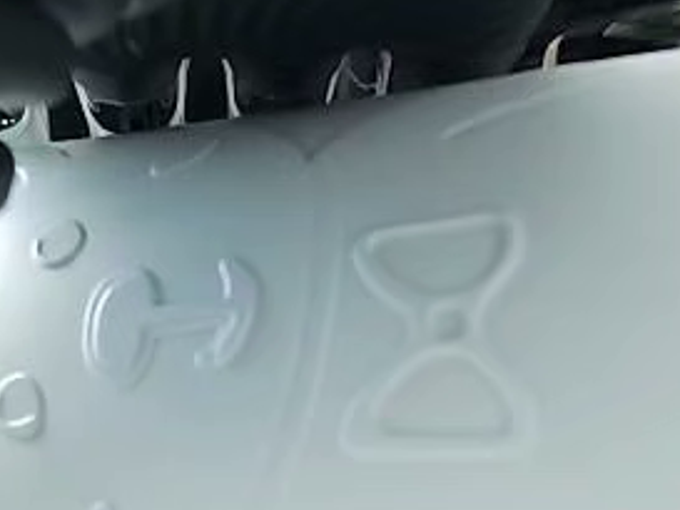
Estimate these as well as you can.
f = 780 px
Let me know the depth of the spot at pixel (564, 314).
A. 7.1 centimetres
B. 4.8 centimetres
A

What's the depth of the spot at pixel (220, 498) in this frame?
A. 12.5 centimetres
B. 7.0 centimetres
B

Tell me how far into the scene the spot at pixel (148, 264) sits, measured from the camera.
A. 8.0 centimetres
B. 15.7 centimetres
A

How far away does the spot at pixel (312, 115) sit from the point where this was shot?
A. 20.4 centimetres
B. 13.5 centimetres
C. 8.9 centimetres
C

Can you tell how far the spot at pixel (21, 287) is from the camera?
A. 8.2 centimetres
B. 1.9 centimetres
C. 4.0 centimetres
A

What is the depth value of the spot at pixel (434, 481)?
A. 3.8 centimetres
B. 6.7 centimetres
B

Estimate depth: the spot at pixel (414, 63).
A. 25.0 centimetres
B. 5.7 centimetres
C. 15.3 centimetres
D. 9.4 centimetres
D

